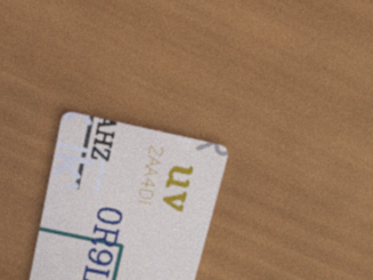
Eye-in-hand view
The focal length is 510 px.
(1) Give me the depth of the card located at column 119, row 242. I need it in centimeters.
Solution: 17.3 cm
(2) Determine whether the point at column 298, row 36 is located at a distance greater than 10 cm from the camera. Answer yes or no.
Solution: Yes
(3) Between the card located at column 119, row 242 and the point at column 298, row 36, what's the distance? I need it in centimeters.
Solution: 8.8 cm
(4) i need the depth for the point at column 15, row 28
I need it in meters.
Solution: 0.152 m
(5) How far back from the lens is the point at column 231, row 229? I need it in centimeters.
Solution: 17.5 cm
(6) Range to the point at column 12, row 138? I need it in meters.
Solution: 0.162 m
